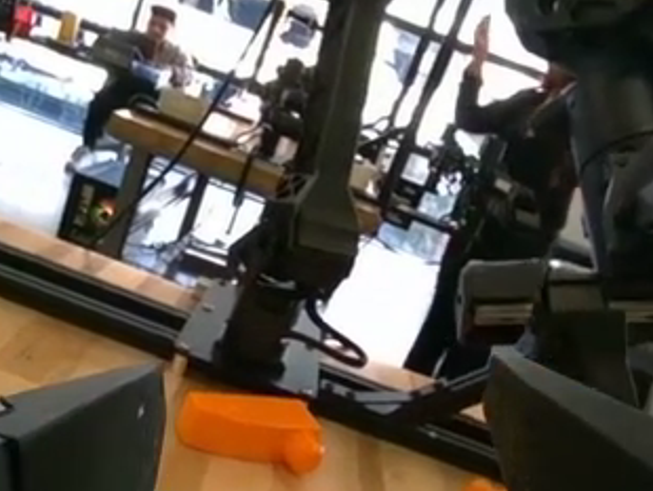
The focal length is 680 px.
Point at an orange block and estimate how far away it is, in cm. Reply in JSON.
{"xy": [247, 428], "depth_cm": 48.5}
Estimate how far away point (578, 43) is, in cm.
34.1
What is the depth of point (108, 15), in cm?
386.6
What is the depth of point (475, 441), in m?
0.613
